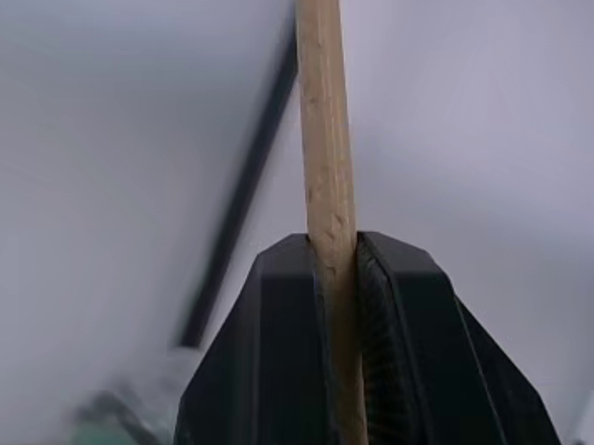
Question: In terms of distance from the camera, by what margin does pixel (309, 17) exceed pixel (434, 347)? (Unit: cm) Answer in JSON.
Answer: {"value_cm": 3.3}

Question: What's the z-distance of pixel (367, 379) from the camera? (Unit: cm) Answer in JSON.
Answer: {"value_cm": 8.4}

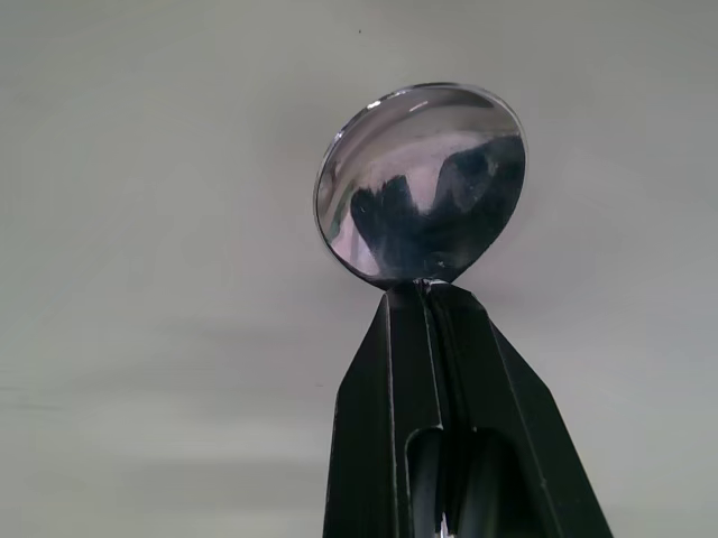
Question: What's the z-distance of the small shiny silver metal spoon at (421, 186) from the camera? (Unit: cm) Answer in JSON.
Answer: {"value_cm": 8.9}

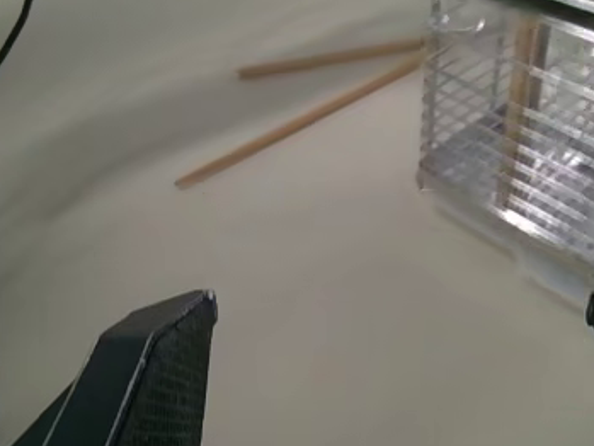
Question: What's the z-distance of pixel (157, 346) from the camera? (Unit: cm) Answer in JSON.
Answer: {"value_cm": 7.4}

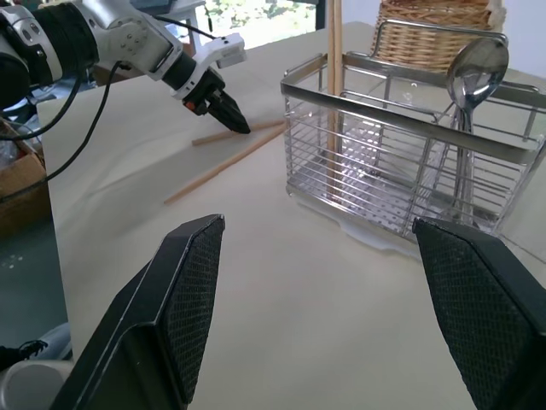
Question: What's the z-distance of the spoon at (473, 81) from the camera? (Unit: cm) Answer in JSON.
Answer: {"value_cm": 23.4}

